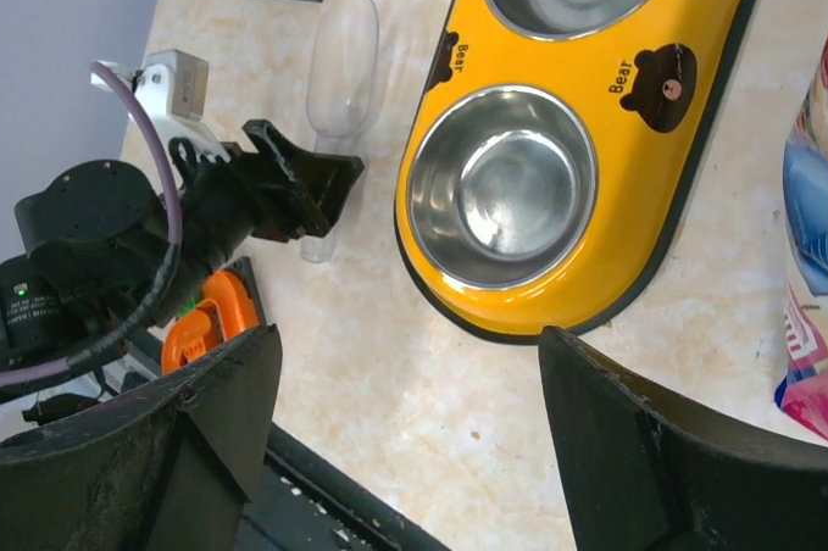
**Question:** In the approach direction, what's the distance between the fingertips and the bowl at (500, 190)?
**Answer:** approx. 21.4 cm

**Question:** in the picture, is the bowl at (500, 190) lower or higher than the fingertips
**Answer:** higher

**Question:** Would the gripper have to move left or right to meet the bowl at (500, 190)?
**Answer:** right

